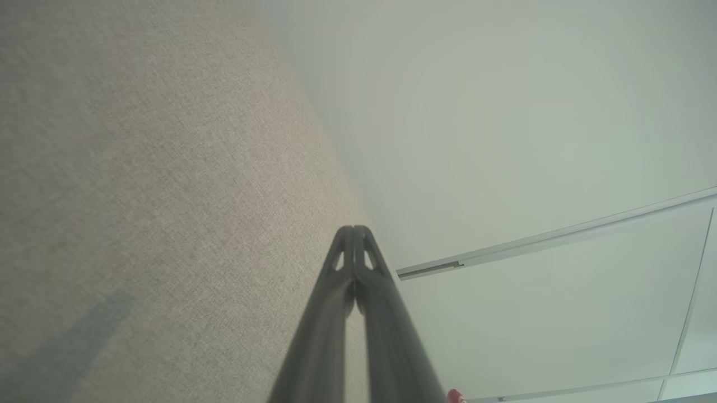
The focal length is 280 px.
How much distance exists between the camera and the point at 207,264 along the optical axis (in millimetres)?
168

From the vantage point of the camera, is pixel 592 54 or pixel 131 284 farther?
pixel 592 54

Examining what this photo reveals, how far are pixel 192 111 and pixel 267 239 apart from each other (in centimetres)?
10.7

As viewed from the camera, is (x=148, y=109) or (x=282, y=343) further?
(x=282, y=343)

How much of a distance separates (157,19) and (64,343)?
0.657ft

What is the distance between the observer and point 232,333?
172mm

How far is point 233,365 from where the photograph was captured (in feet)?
0.549

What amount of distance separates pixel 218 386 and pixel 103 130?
0.154 m

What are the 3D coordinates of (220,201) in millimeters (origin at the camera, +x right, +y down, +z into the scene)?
(-93, 5, 189)

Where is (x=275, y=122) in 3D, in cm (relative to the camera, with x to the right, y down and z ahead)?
(-8.3, -7.4, 28.2)

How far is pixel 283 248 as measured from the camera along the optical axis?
23.3cm

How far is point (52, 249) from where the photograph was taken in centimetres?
10.8

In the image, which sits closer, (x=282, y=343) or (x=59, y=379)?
(x=59, y=379)

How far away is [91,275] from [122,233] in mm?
22

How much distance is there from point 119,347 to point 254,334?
80 mm

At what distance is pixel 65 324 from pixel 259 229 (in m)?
0.120

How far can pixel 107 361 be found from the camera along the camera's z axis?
0.380 feet

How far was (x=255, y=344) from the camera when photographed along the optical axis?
184 millimetres

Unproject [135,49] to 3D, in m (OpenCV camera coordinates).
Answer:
(-0.135, -0.089, 0.163)

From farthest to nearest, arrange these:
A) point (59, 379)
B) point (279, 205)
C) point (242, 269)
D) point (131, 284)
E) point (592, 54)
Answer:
1. point (592, 54)
2. point (279, 205)
3. point (242, 269)
4. point (131, 284)
5. point (59, 379)

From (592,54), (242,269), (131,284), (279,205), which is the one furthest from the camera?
(592,54)

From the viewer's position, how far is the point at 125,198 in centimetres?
13.7

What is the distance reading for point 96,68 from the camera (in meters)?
0.139
